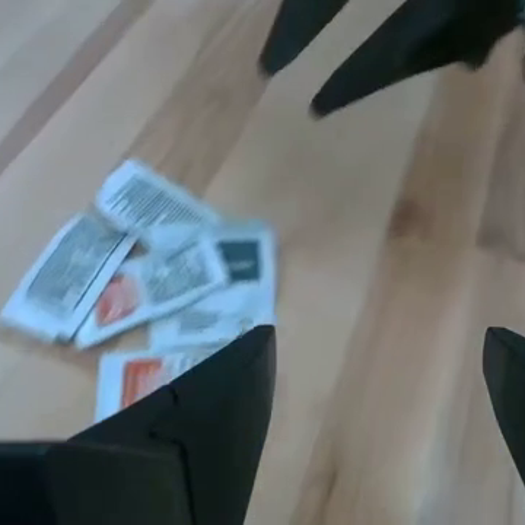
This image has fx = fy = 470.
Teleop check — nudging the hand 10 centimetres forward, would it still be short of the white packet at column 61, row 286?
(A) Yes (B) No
(B) No
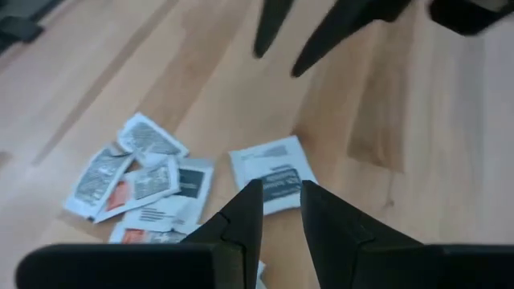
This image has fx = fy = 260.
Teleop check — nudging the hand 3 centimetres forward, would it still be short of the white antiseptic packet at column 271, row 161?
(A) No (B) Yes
(B) Yes
